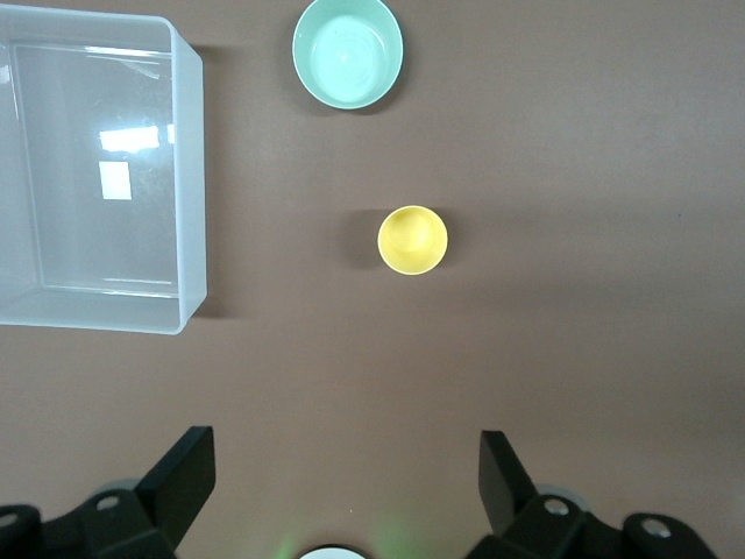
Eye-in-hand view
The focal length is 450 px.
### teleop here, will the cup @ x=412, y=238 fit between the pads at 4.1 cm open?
No.

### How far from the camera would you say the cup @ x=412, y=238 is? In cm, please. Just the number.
57.3

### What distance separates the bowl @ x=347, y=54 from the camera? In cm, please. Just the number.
52.7

